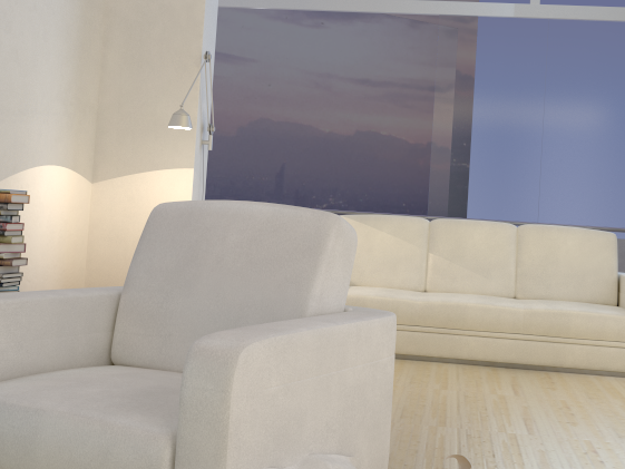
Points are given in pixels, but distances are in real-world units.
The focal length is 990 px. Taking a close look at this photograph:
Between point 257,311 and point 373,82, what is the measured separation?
12.8m

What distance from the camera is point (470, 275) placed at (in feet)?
21.0

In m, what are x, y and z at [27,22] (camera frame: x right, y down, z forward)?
(-1.63, -1.21, 5.60)

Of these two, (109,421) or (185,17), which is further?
(185,17)

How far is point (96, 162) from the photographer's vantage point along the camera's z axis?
6787 millimetres

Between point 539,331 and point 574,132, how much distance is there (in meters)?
3.54

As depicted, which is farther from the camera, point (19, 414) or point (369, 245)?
point (369, 245)

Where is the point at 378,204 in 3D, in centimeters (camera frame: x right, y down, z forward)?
(102, -47, 1531)

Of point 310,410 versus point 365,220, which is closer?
point 310,410

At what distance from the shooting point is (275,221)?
2717 mm

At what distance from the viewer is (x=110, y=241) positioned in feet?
22.2

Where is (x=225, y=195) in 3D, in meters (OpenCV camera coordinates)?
(-1.22, -0.55, 13.92)

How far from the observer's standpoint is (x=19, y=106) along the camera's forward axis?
5588 millimetres

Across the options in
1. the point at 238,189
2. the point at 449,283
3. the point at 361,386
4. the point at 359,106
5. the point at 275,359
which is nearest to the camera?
the point at 275,359

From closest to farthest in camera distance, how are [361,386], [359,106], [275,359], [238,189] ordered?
[275,359] → [361,386] → [238,189] → [359,106]

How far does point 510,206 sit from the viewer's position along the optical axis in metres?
8.94

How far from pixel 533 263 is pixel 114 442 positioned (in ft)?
15.3

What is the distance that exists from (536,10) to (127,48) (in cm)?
400

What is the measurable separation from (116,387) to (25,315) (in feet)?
1.14

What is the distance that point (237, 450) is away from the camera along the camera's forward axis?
2013mm

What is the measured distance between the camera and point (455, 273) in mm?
6429

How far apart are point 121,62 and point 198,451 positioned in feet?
16.8

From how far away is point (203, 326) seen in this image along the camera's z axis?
2.68 metres
